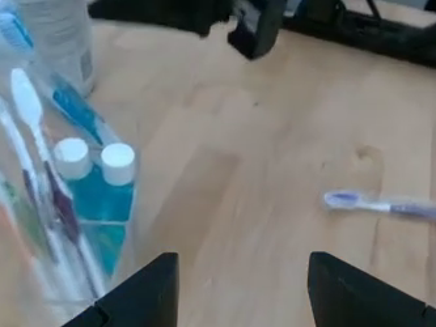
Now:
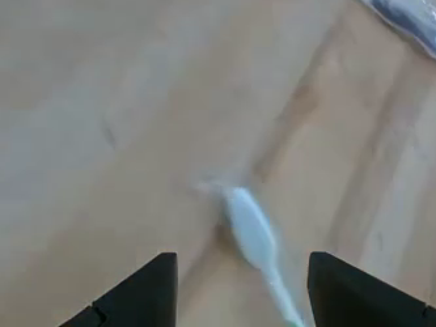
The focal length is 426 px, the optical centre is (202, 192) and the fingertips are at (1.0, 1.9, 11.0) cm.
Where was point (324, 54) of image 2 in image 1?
[376, 255]
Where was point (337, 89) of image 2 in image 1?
[392, 274]
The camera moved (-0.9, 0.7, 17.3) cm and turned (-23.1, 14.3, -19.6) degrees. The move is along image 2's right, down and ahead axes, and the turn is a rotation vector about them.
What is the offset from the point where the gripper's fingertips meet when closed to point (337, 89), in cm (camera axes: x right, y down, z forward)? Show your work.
In image 1: (392, 274)
Lens distortion: small
With the camera's turn undone = (392, 274) rotated by (23.1, -14.3, 19.6) degrees = (267, 140)
Shift in x = 267 - 337 = -70 px
Pixels from centre = 267 - 202 = 65 px
Depth = (focal length * move right - pixels from centre * move ahead) / shift = (426 * (-0.9) - 65 * 17.3) / (-70) = (-383.4 - 1124.5) / (-70) = -1507.9 / (-70) = 21.5 cm
Right of the camera = (x - centre x) * depth / focal length = (337 - 202) * 21.5 / 426 = 6.8 cm
Down from the camera = (y - centre y) * depth / focal length = (89 - 192) * 21.5 / 426 = -5.2 cm
Offset = (right, down, depth) - fingertips = (6.8, -5.2, 21.5) - (1.0, 1.9, 11.0) = (5.8, -7.1, 10.5) cm
If I closed now, would that point be between the fingertips? no
